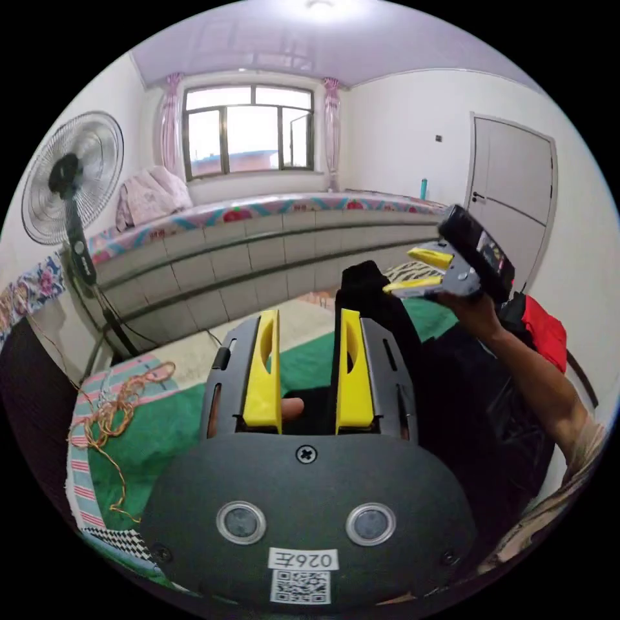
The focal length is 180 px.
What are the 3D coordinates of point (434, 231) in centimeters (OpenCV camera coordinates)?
(167.7, -117.0, 202.5)

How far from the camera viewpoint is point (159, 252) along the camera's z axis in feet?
2.627

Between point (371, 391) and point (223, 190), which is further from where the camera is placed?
point (223, 190)

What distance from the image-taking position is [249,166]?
2.398 metres

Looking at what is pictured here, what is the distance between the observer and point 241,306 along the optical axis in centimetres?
127.3

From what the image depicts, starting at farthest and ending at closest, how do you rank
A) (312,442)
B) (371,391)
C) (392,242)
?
(392,242) > (371,391) > (312,442)

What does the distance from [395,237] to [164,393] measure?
2.128 m

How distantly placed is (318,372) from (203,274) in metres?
0.979

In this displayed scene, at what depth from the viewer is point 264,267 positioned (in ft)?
3.972

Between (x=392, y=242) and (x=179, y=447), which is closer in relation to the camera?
(x=179, y=447)

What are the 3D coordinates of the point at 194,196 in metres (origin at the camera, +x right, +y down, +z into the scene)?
(-1.905, -1.916, 2.169)

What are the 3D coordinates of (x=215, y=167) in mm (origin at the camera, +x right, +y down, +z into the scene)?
(-1647, -2508, 2190)

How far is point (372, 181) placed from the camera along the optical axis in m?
2.680

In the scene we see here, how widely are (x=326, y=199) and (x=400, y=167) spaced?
2290mm

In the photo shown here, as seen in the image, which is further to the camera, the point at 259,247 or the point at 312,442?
the point at 259,247

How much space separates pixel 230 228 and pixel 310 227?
54.4 cm

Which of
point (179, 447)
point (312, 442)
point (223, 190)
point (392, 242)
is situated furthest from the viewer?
point (223, 190)

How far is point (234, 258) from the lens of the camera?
3.501 feet

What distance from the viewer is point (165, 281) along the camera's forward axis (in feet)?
2.945

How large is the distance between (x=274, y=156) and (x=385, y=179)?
201.1cm

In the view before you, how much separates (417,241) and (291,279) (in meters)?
1.696

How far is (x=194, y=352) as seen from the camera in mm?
561

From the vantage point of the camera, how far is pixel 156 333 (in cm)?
100.4
